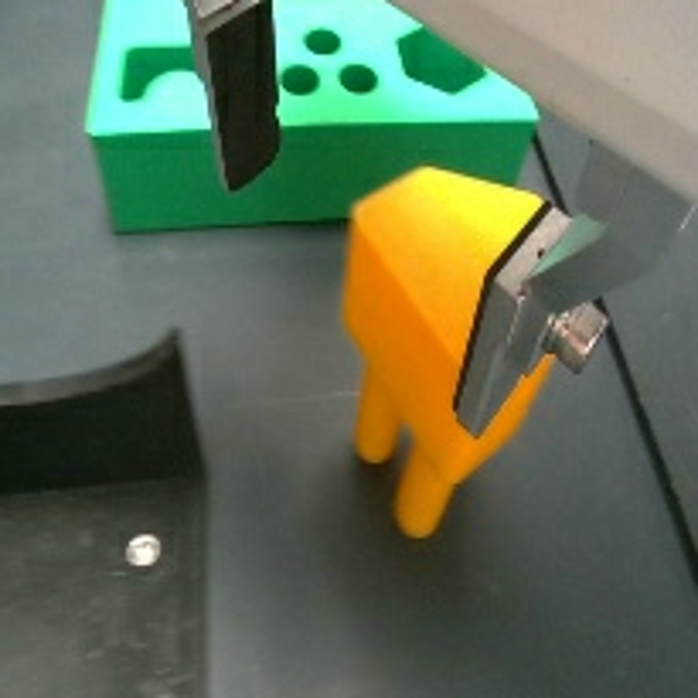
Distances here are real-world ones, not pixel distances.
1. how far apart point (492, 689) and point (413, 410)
95 millimeters
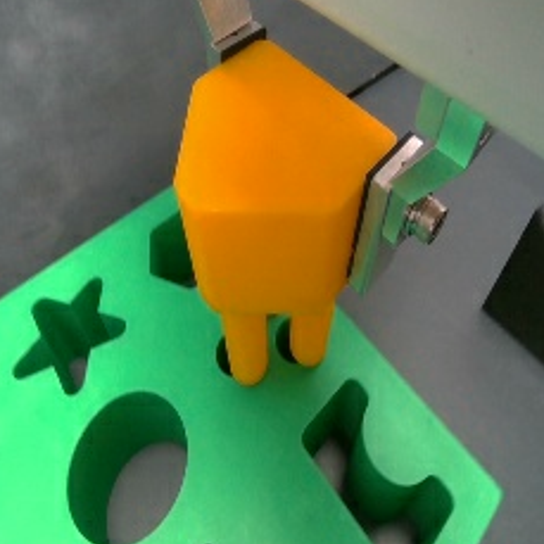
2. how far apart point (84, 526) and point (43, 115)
214 millimeters
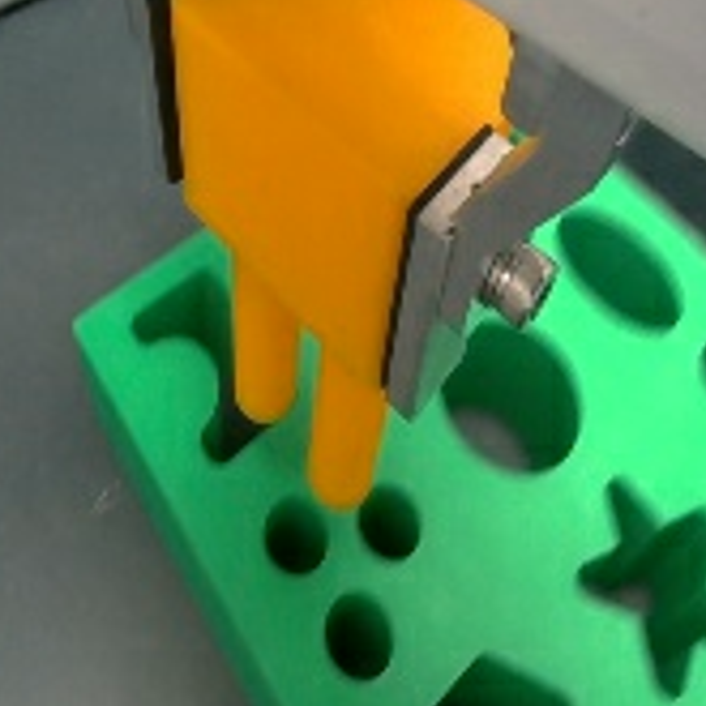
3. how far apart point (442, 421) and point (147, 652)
129 millimeters
